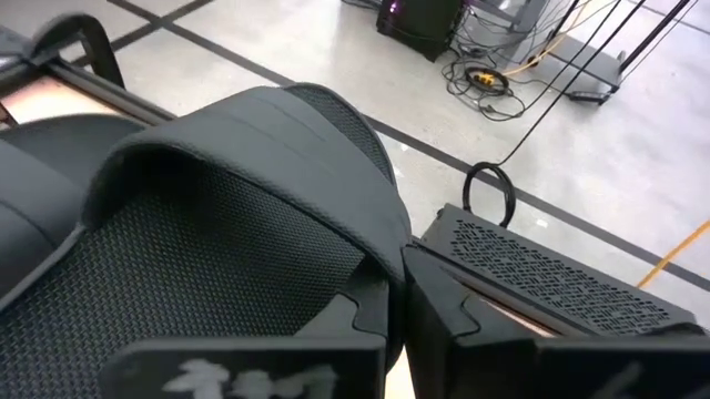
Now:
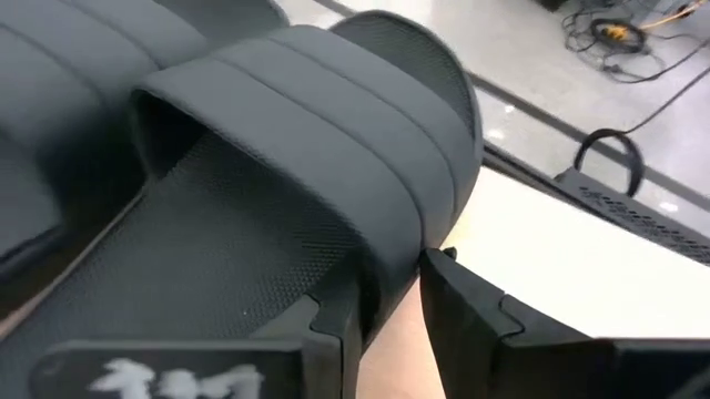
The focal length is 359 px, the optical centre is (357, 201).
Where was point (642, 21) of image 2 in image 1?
[504, 69]
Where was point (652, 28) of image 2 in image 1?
[512, 75]
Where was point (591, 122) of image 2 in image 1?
[474, 155]
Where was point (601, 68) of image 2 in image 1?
[477, 108]
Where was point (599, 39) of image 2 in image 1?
[473, 84]
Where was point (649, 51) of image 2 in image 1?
[512, 94]
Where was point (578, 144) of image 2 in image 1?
[465, 175]
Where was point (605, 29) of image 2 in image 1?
[476, 76]
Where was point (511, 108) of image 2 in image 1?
[407, 146]
